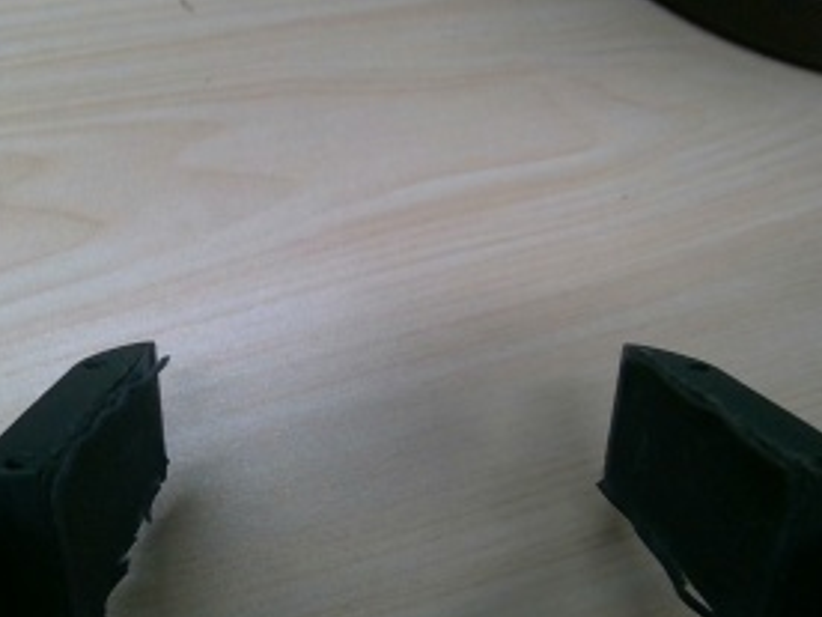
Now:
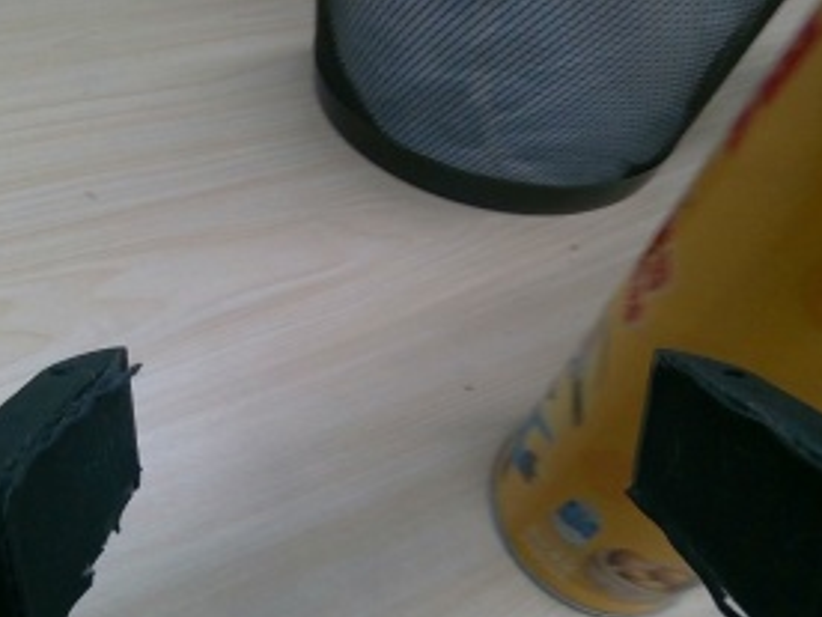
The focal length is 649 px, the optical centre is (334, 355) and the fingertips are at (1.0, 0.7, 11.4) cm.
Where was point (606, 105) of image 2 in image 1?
out of view
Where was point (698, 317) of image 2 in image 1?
out of view
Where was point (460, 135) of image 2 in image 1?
out of view
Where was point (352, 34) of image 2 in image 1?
out of view
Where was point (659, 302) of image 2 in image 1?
out of view
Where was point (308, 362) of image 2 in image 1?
[534, 310]
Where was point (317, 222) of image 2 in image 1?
[547, 75]
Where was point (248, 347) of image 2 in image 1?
[431, 273]
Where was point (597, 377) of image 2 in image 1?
out of view
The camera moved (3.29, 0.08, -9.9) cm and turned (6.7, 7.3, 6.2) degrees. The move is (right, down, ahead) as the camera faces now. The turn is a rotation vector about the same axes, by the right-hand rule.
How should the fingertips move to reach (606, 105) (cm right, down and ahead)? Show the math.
Match in image 1: out of view, so can't triangulate
Estimated depth ≈ 25.8 cm
Right of the camera = (x - centre x) × depth / focal length = (606 - 334) × 25.8 / 649 = 10.8 cm
Down from the camera = (y - centre y) × depth / focal length = (105 - 355) × 25.8 / 649 = -9.9 cm
From the fingertips = (right, down, depth) - fingertips = (10.8, -9.9, 25.8) - (1.0, 0.7, 11.4) = (9.8, -10.6, 14.4) cm
Would the fingertips close on that exact spot? no
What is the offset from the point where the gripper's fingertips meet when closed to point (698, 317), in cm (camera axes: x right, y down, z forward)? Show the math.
Match in image 1: out of view, so can't triangulate
Estimated depth ≈ 10.8 cm
Right of the camera = (x - centre x) × depth / focal length = (698 - 334) × 10.8 / 649 = 6.1 cm
Down from the camera = (y - centre y) × depth / focal length = (317 - 355) × 10.8 / 649 = -0.6 cm
From the fingertips = (right, down, depth) - fingertips = (6.1, -0.6, 10.8) - (1.0, 0.7, 11.4) = (5.1, -1.3, -0.6) cm
Would the fingertips close on that exact spot? no
